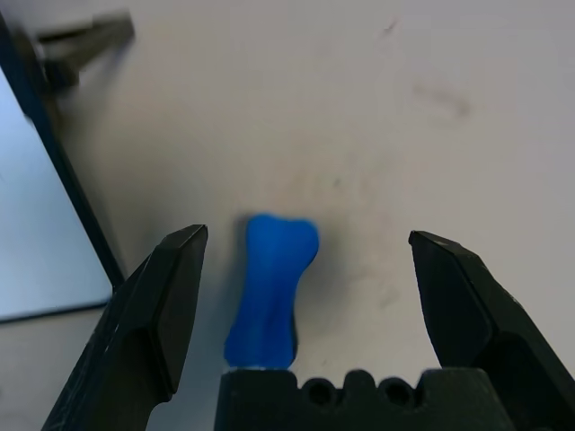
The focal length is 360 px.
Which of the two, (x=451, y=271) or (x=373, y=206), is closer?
(x=451, y=271)

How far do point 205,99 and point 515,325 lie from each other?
149 mm

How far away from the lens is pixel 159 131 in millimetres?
168

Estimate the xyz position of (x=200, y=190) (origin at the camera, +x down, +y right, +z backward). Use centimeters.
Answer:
(-1.2, -4.0, -17.3)

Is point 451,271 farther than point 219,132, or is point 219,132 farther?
point 219,132

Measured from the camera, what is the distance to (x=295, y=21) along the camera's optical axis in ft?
0.541

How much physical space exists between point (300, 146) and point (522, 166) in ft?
0.335

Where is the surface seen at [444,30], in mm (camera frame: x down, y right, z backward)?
(-91, 80, -173)

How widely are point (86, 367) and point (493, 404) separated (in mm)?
74

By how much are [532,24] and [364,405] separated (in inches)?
7.98

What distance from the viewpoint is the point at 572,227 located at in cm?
15.1

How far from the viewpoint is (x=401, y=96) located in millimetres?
172

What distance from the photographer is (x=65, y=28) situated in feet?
0.495

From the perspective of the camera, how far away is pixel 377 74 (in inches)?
6.73

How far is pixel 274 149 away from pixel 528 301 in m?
0.130

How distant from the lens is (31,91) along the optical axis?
0.416 feet

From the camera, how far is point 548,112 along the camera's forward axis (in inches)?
6.46

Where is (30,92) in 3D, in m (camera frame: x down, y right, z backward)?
(-0.045, -0.091, -0.127)

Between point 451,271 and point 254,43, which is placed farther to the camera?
point 254,43

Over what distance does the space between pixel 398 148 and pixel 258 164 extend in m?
0.068

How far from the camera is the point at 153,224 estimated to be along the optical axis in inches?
6.82
